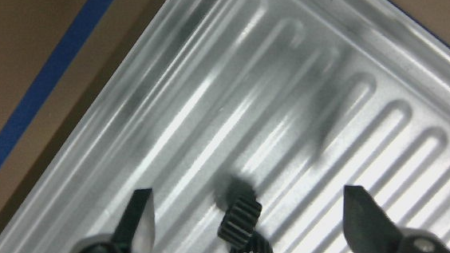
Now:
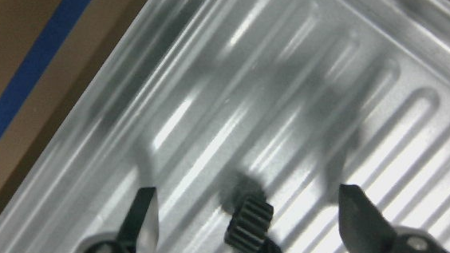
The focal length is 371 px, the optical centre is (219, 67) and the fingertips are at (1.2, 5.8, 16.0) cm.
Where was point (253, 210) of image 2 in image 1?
[243, 207]
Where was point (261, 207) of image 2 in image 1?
[250, 205]
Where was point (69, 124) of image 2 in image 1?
[82, 128]
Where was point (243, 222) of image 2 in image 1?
[234, 218]
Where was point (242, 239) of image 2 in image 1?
[234, 234]
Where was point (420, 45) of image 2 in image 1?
[395, 62]
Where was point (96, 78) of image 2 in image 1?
[107, 85]
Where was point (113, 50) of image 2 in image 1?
[123, 60]
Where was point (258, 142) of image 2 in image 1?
[249, 147]
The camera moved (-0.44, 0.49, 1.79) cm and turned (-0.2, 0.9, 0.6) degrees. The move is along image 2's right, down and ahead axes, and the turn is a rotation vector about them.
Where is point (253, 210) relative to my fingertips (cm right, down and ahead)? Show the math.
Same point in image 1: (243, 207)
Lens distortion: small
Corrected for the turn = (243, 207) rotated by (0.2, -0.9, -0.6) degrees = (239, 205)
Parallax in x = 239 - 253 = -14 px
Pixels from centre = 239 - 219 = 20 px
Depth = (focal length · move right - pixels from centre · move ahead) / parallax = (371 · (-0.44) - 20 · 1.79) / (-14) = (-163.24 - 35.8) / (-14) = -199.04 / (-14) = 14.2 cm
Right of the camera = (x - centre x) · depth / focal length = (253 - 219) · 14.2 / 371 = 1.3 cm
Down from the camera = (y - centre y) · depth / focal length = (210 - 67) · 14.2 / 371 = 5.5 cm
Offset = (right, down, depth) - fingertips = (1.3, 5.5, 14.2) - (1.2, 5.8, 16.0) = (0.1, -0.3, -1.8) cm
Between the fingers? yes
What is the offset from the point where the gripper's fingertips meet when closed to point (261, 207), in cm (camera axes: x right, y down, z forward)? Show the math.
Same point in image 1: (250, 205)
Lens distortion: small
Corrected for the turn = (250, 205) rotated by (0.2, -0.9, -0.6) degrees = (246, 203)
Parallax in x = 246 - 261 = -15 px
Pixels from centre = 246 - 219 = 27 px
Depth = (focal length · move right - pixels from centre · move ahead) / parallax = (371 · (-0.44) - 27 · 1.79) / (-15) = (-163.24 - 48.33) / (-15) = -211.57 / (-15) = 14.1 cm
Right of the camera = (x - centre x) · depth / focal length = (261 - 219) · 14.1 / 371 = 1.6 cm
Down from the camera = (y - centre y) · depth / focal length = (207 - 67) · 14.1 / 371 = 5.3 cm
Offset = (right, down, depth) - fingertips = (1.6, 5.3, 14.1) - (1.2, 5.8, 16.0) = (0.4, -0.5, -1.9) cm
Between the fingers? yes
